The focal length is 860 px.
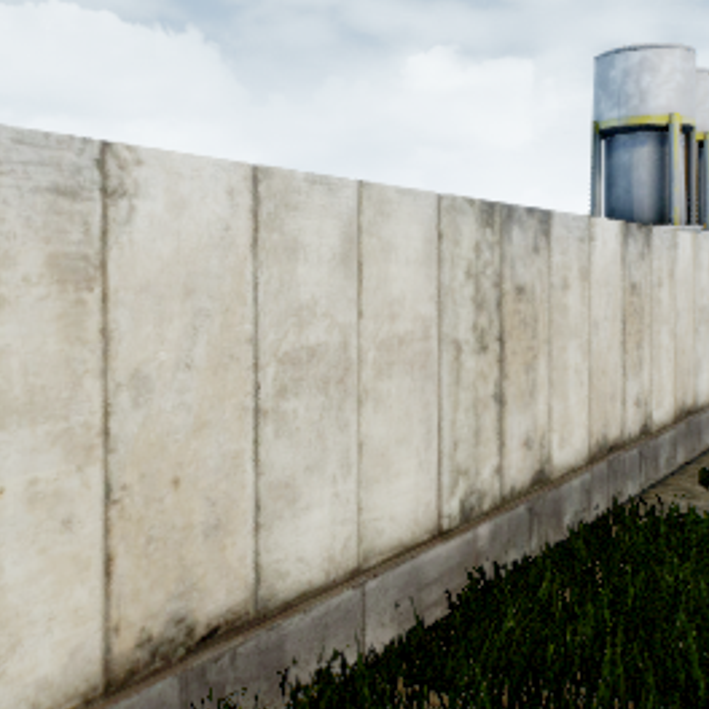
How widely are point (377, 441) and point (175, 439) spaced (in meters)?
2.17

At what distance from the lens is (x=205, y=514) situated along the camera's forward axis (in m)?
5.21

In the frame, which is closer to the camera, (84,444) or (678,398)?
(84,444)

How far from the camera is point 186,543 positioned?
5.09 meters

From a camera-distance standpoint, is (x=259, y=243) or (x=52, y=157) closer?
(x=52, y=157)

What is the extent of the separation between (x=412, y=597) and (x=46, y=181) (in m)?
4.34

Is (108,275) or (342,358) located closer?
(108,275)

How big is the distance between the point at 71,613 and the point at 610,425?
8.31m

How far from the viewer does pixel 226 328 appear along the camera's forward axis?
17.3 ft

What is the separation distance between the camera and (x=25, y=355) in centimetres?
407

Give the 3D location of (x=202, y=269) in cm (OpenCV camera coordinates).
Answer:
(-92, -52, 505)

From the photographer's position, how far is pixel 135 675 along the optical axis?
190 inches

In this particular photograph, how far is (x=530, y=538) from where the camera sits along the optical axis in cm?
920

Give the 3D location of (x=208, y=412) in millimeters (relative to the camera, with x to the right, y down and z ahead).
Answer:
(-894, 332, 5171)

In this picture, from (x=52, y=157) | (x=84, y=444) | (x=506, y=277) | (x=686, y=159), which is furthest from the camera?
(x=686, y=159)

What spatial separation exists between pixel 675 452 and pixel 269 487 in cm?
964

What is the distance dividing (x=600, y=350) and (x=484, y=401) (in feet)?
10.5

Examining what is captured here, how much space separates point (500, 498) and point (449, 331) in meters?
1.96

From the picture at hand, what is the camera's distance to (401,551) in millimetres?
7144

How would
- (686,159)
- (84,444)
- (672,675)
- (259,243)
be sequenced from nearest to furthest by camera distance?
(84,444) → (259,243) → (672,675) → (686,159)

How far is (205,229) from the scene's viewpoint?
5048mm

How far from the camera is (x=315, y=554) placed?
6165 millimetres

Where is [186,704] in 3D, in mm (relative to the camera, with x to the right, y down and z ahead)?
(-991, 2009, 5124)
